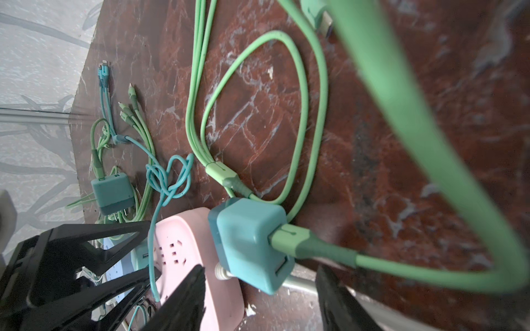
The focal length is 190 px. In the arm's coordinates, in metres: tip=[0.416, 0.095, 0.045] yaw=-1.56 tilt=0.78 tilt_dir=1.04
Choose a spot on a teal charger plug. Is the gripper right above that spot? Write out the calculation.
Teal charger plug: pixel (243, 221)
Going straight down, the gripper lands at: (258, 270)
Gap right in the image ≈ -0.008 m
Gap up in the image ≈ 0.023 m
Image right, in the arm's axes = (cos(yaw), sin(yaw)) = (cos(-1.56), sin(-1.56)) = (0.011, -1.000)
Image up, in the arm's axes = (-sin(yaw), cos(yaw)) = (1.000, 0.011)
Move = gap right × image right + gap up × image up = -0.008 × (0.011, -1.000) + 0.023 × (1.000, 0.011) = (0.023, 0.008) m
Target = tip + move = (0.416, 0.095) + (0.023, 0.008) = (0.439, 0.103) m
Distance to move = √(0.023² + 0.008²) = 0.024 m
Lined up (within 0.02 m)? 0.024 ≥ 0.02, so no
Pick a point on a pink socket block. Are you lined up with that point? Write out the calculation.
Pink socket block: pixel (185, 247)
Going straight down, the gripper lands at: (258, 270)
Gap right in the image ≈ -0.072 m
Gap up in the image ≈ -0.012 m (measured in the arm's xy plane; from this camera angle, the point appears above the landing spot)
Image right, in the arm's axes = (cos(yaw), sin(yaw)) = (cos(-1.56), sin(-1.56)) = (0.011, -1.000)
Image up, in the arm's axes = (-sin(yaw), cos(yaw)) = (1.000, 0.011)
Move = gap right × image right + gap up × image up = -0.072 × (0.011, -1.000) + (-0.012) × (1.000, 0.011) = (-0.013, 0.072) m
Target = tip + move = (0.416, 0.095) + (-0.013, 0.072) = (0.403, 0.167) m
Distance to move = √((-0.013)² + 0.072²) = 0.073 m
Lined up (within 0.02 m)? 0.073 ≥ 0.02, so no
